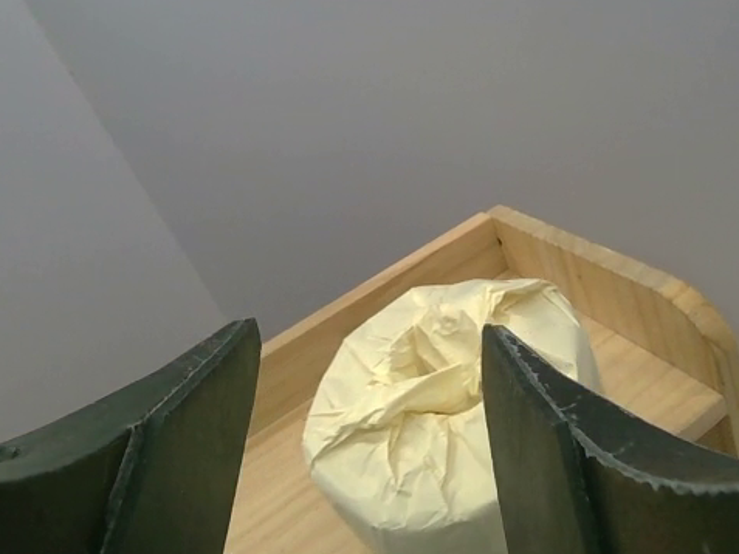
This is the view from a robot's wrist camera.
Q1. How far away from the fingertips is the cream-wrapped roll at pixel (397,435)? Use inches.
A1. 2.8 inches.

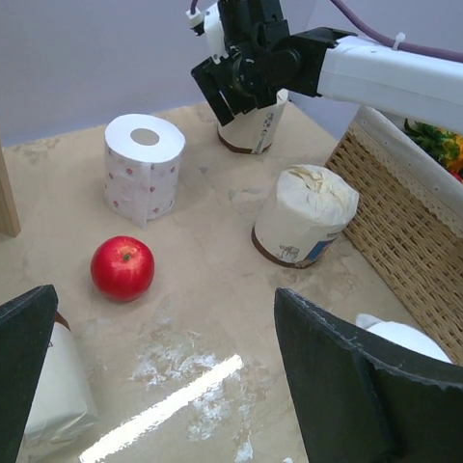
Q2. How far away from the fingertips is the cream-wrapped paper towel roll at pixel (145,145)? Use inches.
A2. 16.0 inches.

